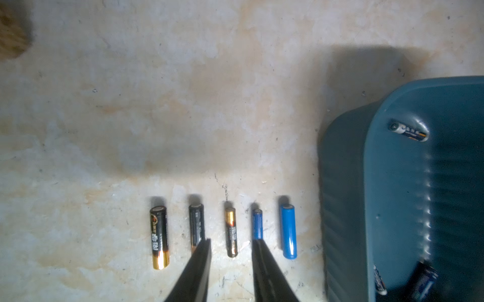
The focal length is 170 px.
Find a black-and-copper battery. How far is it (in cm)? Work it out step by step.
Position in the image: (158, 211)
Opposite edges: (157, 206), (161, 268)
Apparent span = √((161 - 157)² + (268 - 206)²) = 62 px
Actual span ≈ 5.1 cm
Distance = focal length × actual span / apparent span = 170 × 5.1 / 62 = 14.0 cm
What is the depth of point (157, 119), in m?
0.15
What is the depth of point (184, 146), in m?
0.16
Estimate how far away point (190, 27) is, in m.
0.15
